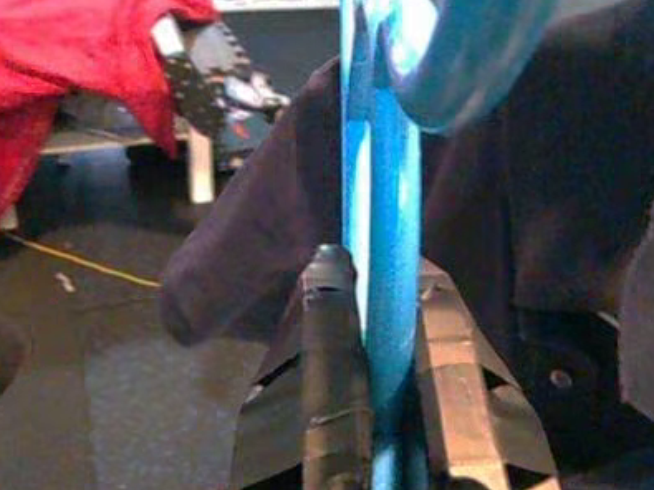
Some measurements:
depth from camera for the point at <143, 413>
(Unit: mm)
About 1066mm
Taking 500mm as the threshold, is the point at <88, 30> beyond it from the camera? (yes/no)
Yes
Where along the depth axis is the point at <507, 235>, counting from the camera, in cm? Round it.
About 29cm
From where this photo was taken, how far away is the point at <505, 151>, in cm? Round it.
About 28cm
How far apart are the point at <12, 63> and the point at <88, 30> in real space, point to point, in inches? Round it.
About 6in
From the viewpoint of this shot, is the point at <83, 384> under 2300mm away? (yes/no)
Yes
